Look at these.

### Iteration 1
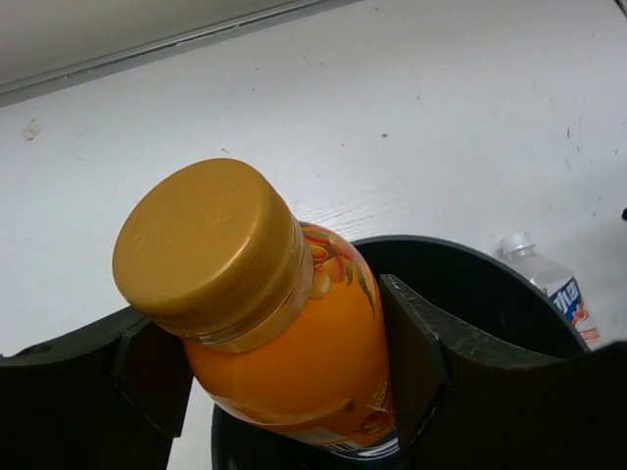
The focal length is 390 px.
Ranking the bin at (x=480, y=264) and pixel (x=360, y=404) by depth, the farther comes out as the bin at (x=480, y=264).
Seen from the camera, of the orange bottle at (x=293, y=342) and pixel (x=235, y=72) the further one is pixel (x=235, y=72).
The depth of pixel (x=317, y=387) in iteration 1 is 9.7 centimetres.

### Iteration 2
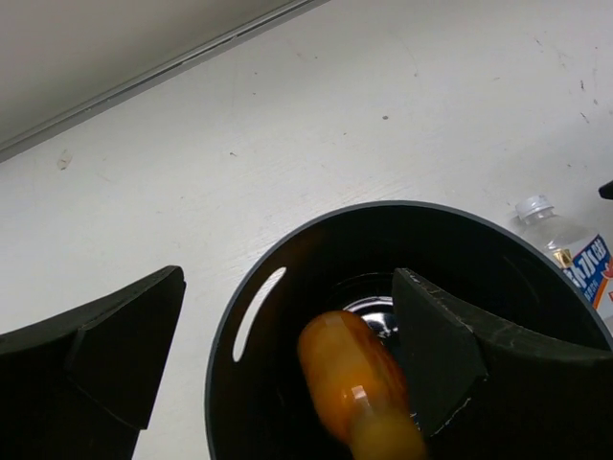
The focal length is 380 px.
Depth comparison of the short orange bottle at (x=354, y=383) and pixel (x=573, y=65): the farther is pixel (x=573, y=65).
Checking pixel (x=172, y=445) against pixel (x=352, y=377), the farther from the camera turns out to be pixel (x=172, y=445).
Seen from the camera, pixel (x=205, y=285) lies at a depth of 46.0 centimetres.
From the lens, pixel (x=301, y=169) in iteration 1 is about 48.1 centimetres away.
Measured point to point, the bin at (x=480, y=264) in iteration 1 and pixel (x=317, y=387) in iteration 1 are 14.5 centimetres apart.
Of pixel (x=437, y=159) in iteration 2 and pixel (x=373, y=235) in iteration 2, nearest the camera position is pixel (x=373, y=235) in iteration 2.
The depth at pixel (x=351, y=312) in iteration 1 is 10.4 centimetres.
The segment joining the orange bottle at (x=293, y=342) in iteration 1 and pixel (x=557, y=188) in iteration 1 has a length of 48.9 centimetres.
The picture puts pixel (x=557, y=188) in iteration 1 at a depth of 46.3 centimetres.
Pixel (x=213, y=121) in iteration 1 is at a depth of 50.4 centimetres.
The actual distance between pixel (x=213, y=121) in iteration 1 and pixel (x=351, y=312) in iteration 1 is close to 45.6 centimetres.
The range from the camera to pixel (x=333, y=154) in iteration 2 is 47.8 centimetres.
